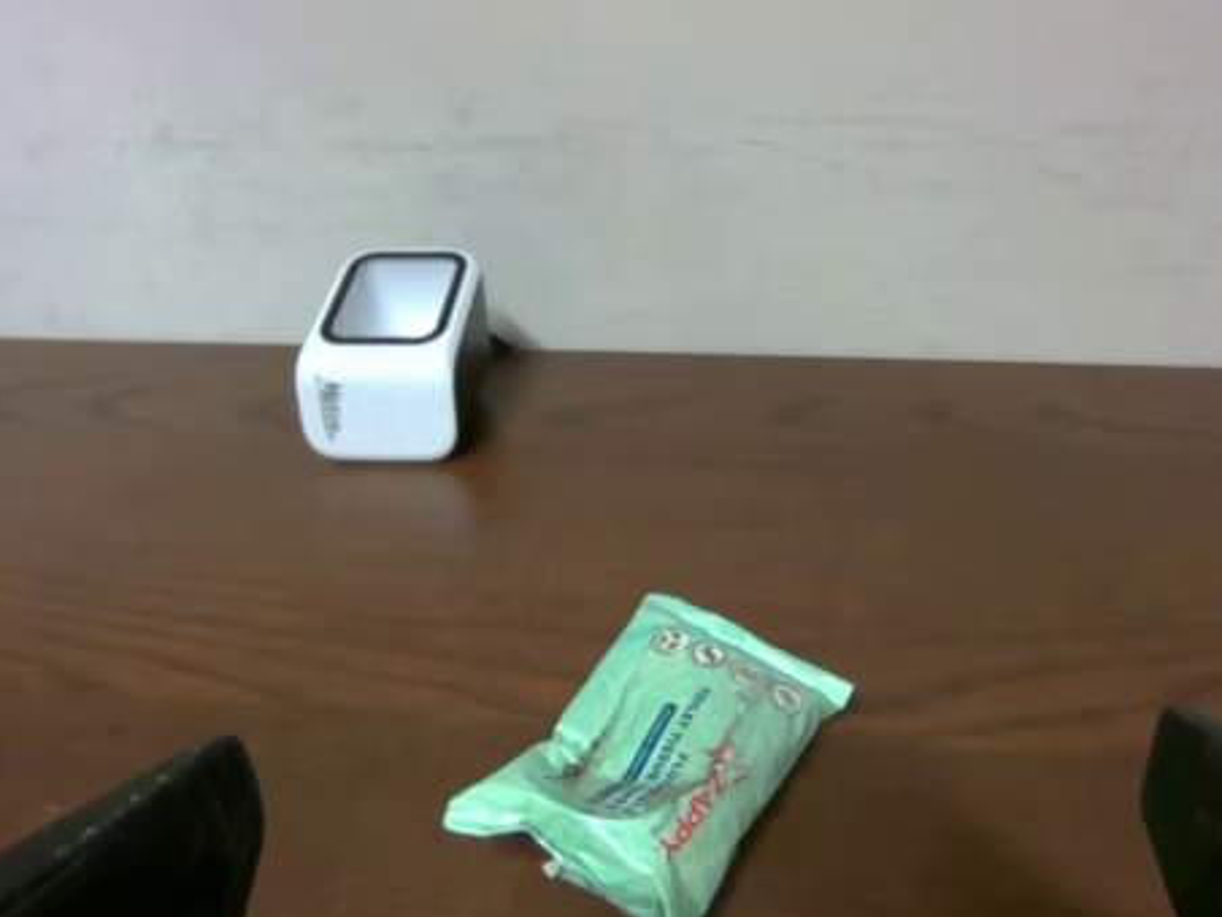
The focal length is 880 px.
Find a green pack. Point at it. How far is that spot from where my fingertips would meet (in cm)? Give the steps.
Where the fingertips would meet: at (682, 805), depth ≈ 9.5 cm
Green pack: at (633, 796), depth ≈ 25.7 cm
Forward = object depth - fingertip depth = 25.7 - 9.5 = 16.2 cm
Right of the fingertips ≈ -1.5 cm
Down from the fingertips ≈ 5.7 cm
Distance = √(forward² + right² + down²) = √(16.2² + (-1.5)² + 5.7²) = 17.2 cm
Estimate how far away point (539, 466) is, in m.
0.488
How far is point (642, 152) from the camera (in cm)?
55.3
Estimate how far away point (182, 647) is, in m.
0.365
